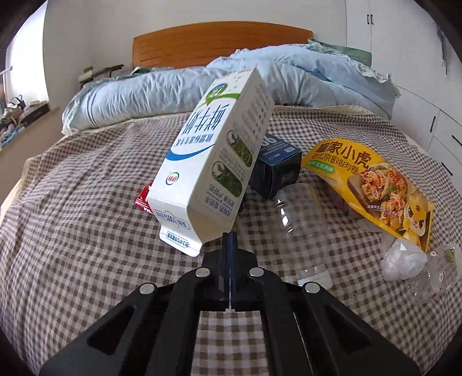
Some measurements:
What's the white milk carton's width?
88mm.
